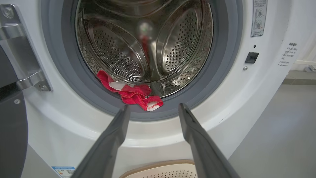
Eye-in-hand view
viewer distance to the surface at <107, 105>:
24.9 centimetres.
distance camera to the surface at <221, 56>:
22.1 centimetres.
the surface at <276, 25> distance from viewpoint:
18.9 centimetres.
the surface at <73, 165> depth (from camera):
32.9 centimetres.
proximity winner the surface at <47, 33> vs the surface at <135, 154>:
The surface at <47, 33>.
